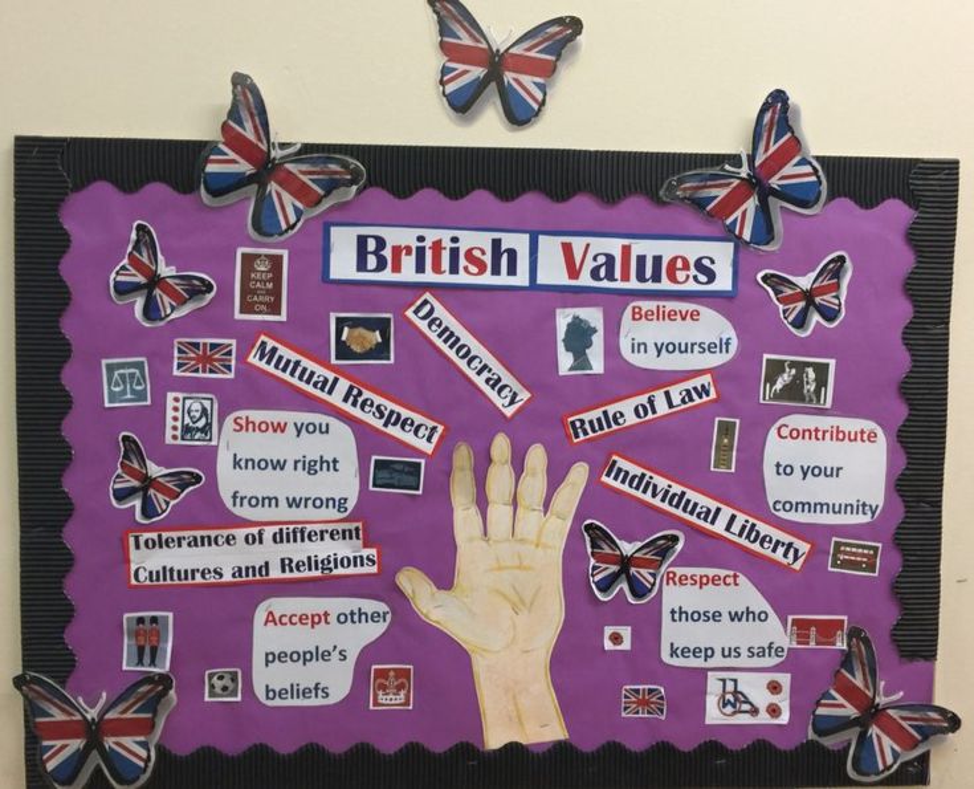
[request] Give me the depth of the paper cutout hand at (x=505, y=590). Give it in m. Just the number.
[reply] 1.667
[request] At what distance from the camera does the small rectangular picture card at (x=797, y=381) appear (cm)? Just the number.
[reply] 168.6
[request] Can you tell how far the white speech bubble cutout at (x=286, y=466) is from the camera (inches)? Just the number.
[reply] 65.2
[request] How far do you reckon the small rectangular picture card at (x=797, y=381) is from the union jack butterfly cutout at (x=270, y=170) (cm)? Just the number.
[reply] 76.0
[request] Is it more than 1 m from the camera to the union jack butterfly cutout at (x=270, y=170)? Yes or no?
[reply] Yes.
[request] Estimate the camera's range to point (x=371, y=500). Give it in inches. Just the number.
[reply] 65.6
